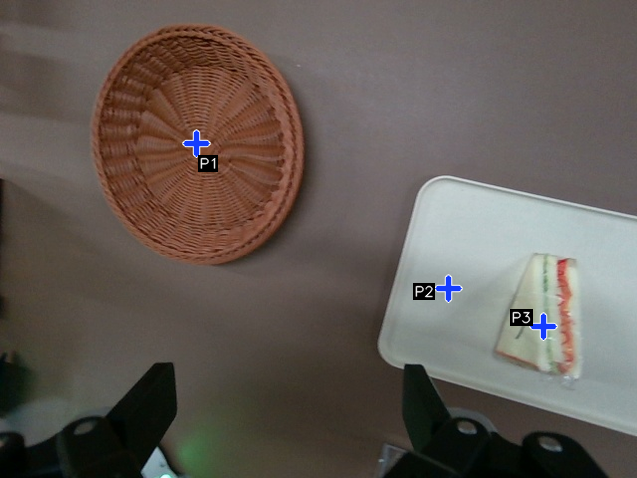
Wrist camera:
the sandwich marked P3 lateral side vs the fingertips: right
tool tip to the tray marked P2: 0.385 m
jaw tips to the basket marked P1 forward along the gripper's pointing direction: 0.388 m
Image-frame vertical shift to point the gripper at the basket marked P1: up
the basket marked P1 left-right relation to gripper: left
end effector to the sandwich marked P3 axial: 0.310 m
